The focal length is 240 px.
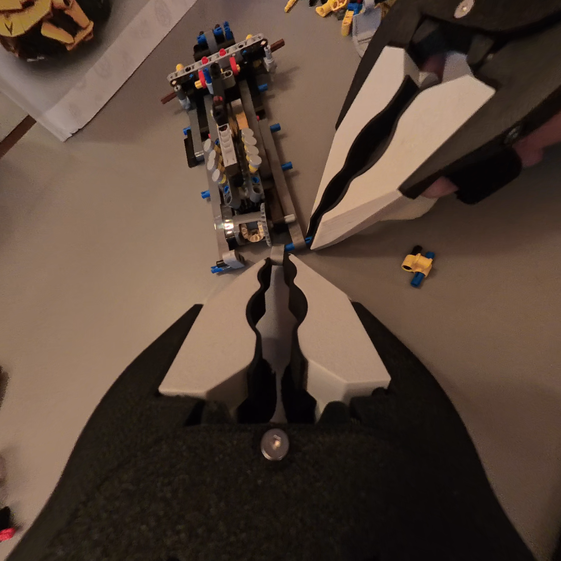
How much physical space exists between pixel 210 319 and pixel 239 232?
7.9 cm

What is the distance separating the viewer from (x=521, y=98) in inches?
2.93

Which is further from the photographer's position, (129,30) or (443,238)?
(129,30)

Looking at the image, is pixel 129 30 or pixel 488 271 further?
pixel 129 30

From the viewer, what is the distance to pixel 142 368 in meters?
0.069

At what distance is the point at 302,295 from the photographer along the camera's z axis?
0.100 metres

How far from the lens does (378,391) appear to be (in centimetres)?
6.4

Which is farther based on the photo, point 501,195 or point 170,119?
point 170,119

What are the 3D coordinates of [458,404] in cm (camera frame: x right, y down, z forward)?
(9.4, 6.5, 12.4)

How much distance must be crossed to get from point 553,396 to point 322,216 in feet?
0.490

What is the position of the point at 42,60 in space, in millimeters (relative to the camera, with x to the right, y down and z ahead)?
(-199, -185, 197)

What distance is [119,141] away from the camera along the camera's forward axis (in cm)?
22.5

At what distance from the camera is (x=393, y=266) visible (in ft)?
0.496

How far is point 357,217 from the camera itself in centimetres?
12.4

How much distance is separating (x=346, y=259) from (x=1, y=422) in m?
0.260

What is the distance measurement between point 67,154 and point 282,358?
284 millimetres

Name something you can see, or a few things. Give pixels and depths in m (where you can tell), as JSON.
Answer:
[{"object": "white printed booklet", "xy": [76, 76], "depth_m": 0.217}, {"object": "grey table", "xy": [91, 242], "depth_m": 0.195}, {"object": "long toy-brick chassis", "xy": [240, 145]}]

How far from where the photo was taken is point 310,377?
7.0cm
